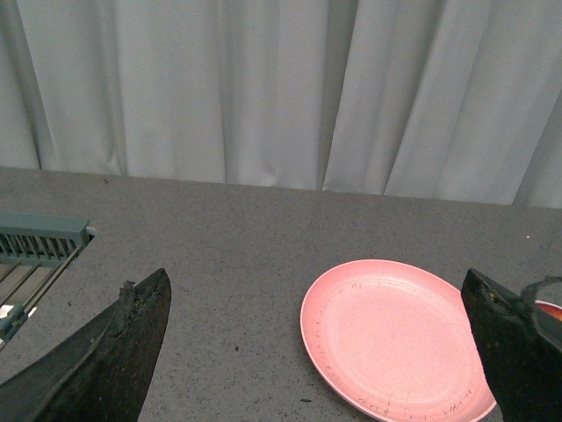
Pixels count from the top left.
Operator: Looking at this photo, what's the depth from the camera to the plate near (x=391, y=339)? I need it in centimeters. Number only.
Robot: 41.0
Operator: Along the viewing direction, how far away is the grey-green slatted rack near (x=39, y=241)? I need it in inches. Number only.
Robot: 22.4
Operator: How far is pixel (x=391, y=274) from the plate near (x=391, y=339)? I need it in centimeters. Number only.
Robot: 10.2
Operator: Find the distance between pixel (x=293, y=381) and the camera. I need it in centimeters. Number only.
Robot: 36.6
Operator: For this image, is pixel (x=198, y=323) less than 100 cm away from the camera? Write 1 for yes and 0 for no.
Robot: 1
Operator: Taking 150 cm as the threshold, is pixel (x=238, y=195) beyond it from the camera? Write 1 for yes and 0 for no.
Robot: 0
